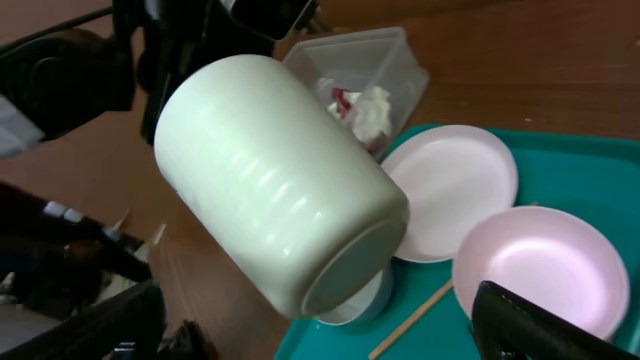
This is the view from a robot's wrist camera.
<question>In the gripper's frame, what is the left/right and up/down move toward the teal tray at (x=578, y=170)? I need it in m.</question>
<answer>Go 0.258 m right and 0.054 m down.</answer>
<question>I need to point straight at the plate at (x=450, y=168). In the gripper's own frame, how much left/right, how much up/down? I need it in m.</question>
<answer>It's 0.167 m right and 0.088 m down in the gripper's frame.</answer>
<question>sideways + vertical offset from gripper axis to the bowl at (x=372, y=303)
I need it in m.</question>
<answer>In gripper coordinates, pointing the fingers straight at the bowl at (x=372, y=303) calls for a shift of 0.058 m right and 0.192 m down.</answer>
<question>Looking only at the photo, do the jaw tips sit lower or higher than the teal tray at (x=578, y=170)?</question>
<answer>In the photo, the jaw tips appear lower than the teal tray at (x=578, y=170).</answer>
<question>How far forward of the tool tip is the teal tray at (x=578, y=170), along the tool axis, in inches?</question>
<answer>About 8.8 in, forward only.</answer>
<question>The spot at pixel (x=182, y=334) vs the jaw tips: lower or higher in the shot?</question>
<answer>The spot at pixel (x=182, y=334) is lower in the shot.</answer>
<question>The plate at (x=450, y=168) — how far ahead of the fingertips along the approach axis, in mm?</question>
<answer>Around 309 mm to go.</answer>
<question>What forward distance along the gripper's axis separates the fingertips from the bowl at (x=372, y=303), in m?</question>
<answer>About 0.187 m along the axis.</answer>
